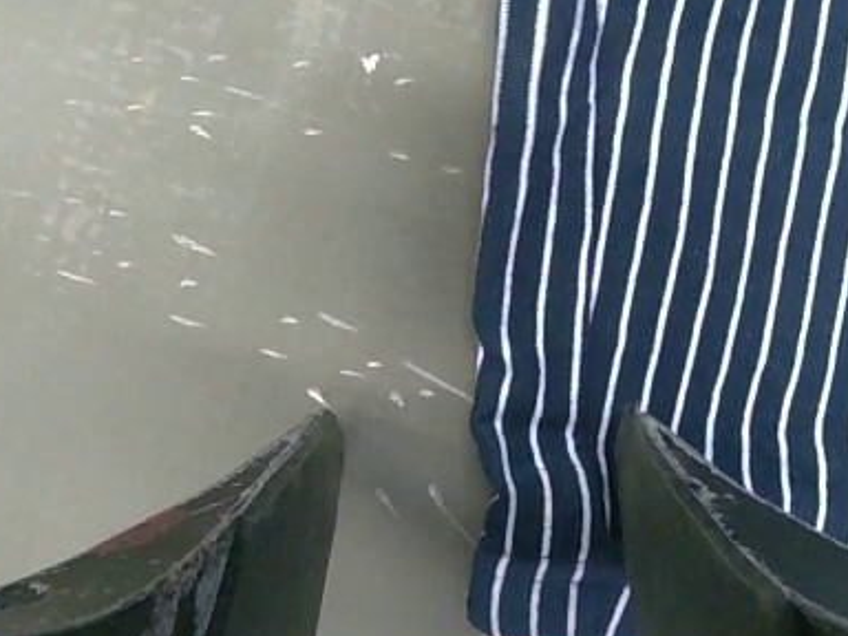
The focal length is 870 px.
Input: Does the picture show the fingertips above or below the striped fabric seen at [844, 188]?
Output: Below.
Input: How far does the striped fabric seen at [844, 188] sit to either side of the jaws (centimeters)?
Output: Right 6.2 cm.
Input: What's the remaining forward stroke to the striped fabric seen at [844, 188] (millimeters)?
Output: About 29 mm.
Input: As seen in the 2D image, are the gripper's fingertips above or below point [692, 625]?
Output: Above.
